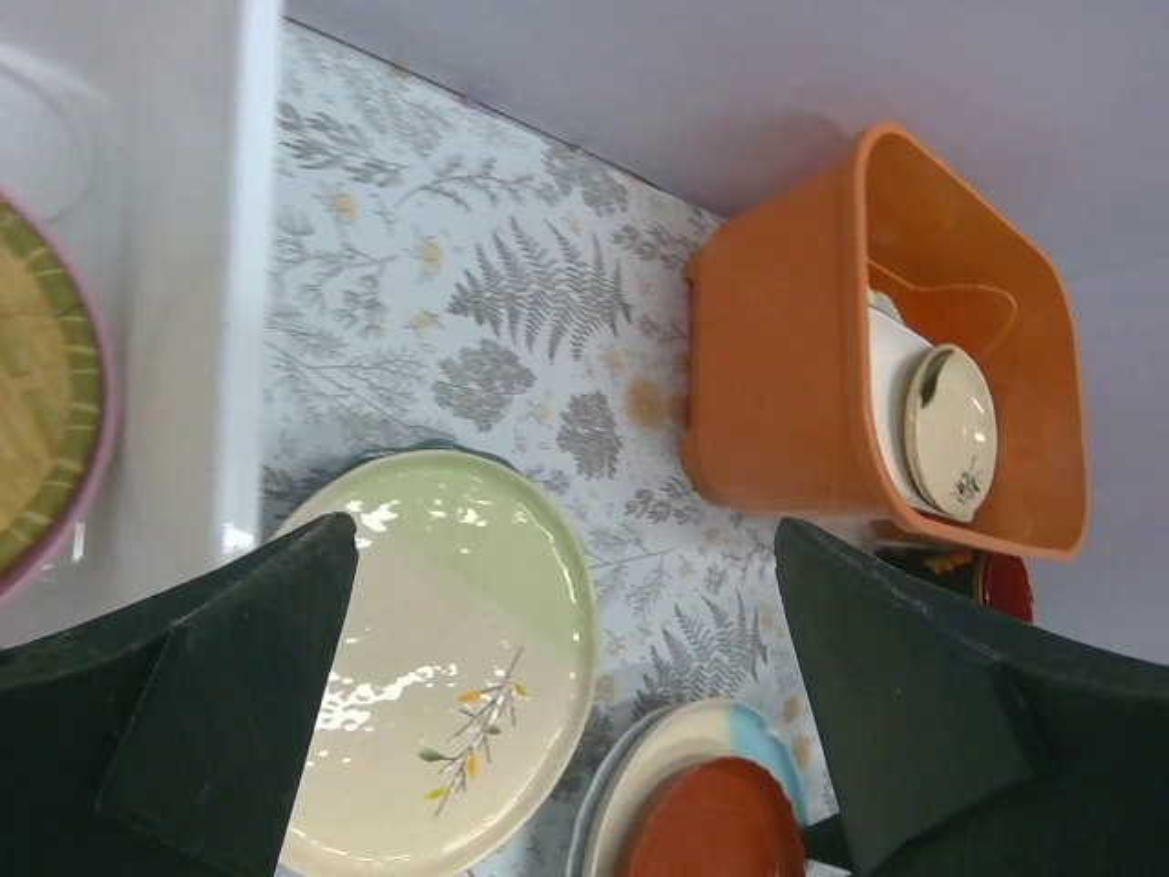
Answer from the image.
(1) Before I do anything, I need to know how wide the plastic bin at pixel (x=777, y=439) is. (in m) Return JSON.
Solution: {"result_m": 0.263}
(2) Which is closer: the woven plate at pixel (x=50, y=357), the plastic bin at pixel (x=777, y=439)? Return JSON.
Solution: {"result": "woven plate"}
